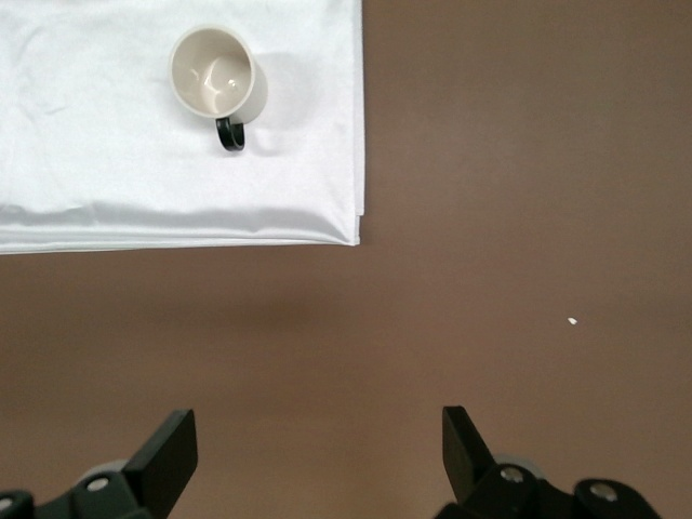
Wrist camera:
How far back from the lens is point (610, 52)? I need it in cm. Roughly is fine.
50 cm.

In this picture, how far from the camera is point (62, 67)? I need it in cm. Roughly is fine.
53 cm.

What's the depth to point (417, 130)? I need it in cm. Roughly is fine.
53 cm.

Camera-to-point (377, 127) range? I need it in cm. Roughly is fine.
53 cm.

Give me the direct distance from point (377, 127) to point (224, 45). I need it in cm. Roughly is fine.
21 cm.

